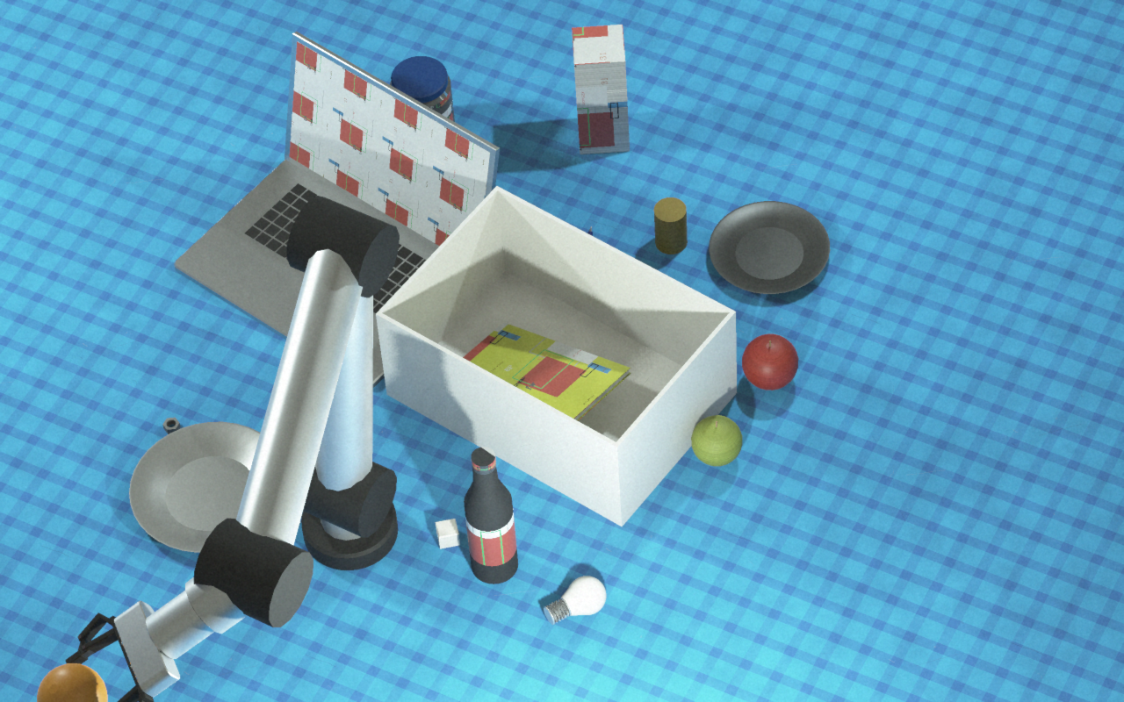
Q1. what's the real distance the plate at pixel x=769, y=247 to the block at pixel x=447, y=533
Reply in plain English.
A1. I get 0.64 m.

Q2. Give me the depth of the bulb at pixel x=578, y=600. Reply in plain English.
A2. Approximately 4.55 m.

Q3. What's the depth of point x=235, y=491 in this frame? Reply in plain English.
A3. The camera is 4.73 m from point x=235, y=491.

